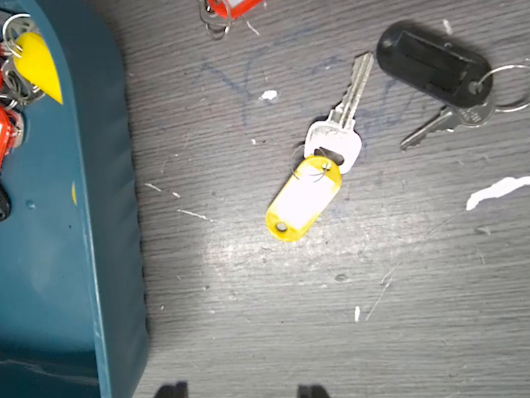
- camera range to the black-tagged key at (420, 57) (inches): 7
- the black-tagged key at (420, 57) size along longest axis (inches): 2
